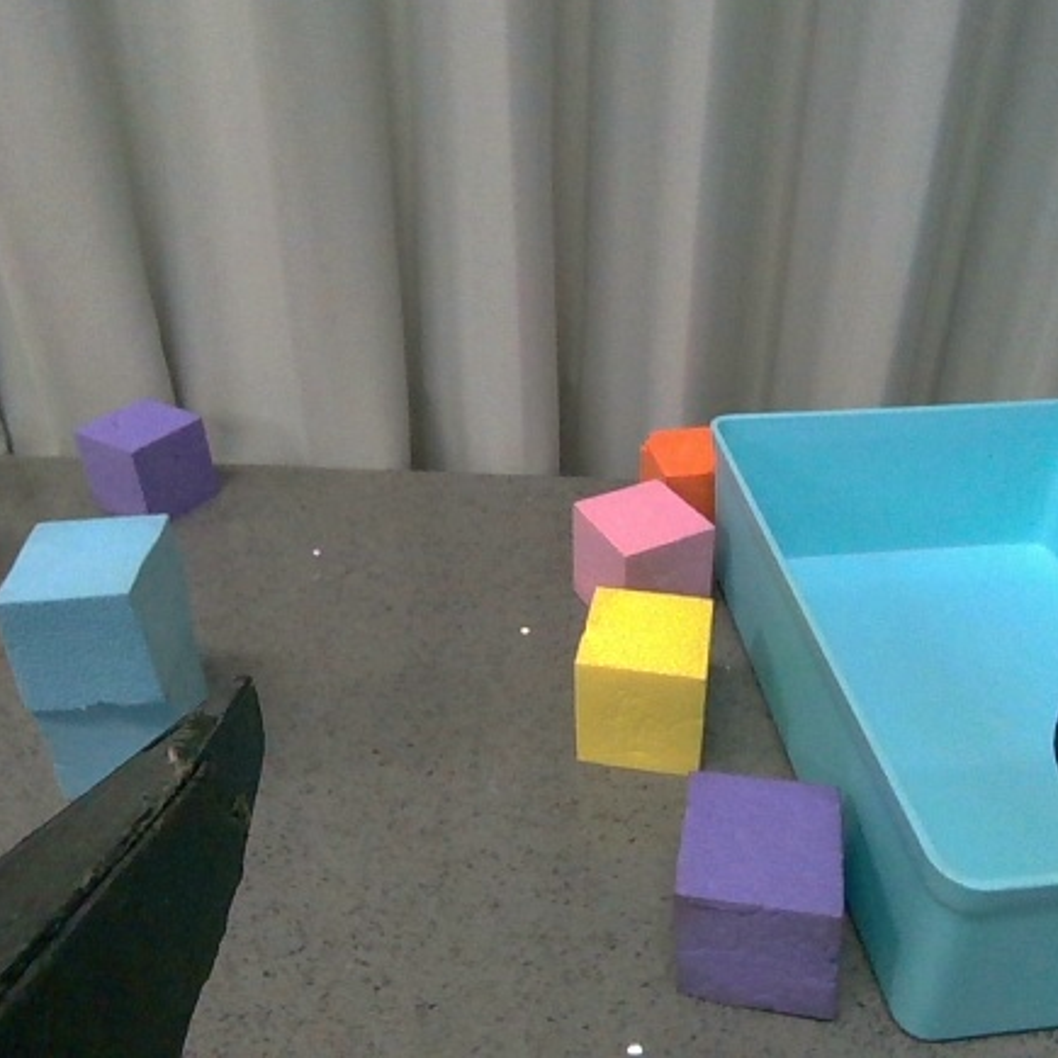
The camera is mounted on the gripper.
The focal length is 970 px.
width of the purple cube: 0.06 m
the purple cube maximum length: 0.08 m
